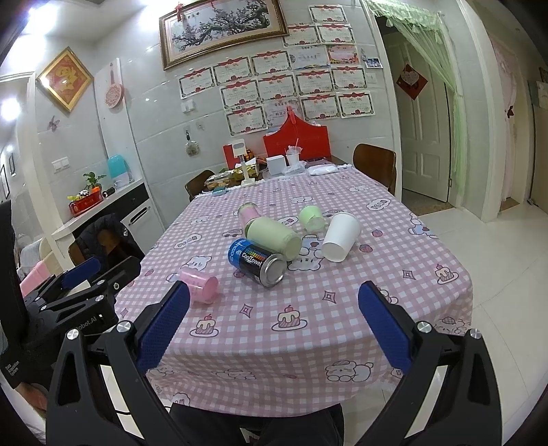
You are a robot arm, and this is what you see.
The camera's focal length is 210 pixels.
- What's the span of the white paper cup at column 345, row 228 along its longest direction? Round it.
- The maximum extent of the white paper cup at column 345, row 228 is roughly 11 cm.
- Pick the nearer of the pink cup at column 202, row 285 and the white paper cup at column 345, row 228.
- From the camera's viewpoint, the closer of the pink cup at column 202, row 285 and the white paper cup at column 345, row 228 is the pink cup.
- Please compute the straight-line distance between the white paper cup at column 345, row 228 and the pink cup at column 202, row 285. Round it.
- Taking depth into account, the white paper cup at column 345, row 228 and the pink cup at column 202, row 285 are 29 cm apart.
